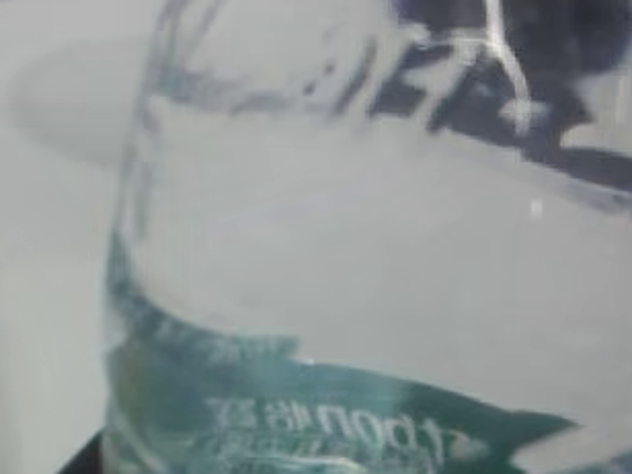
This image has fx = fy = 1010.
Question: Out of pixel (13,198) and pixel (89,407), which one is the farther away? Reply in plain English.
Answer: That's pixel (13,198).

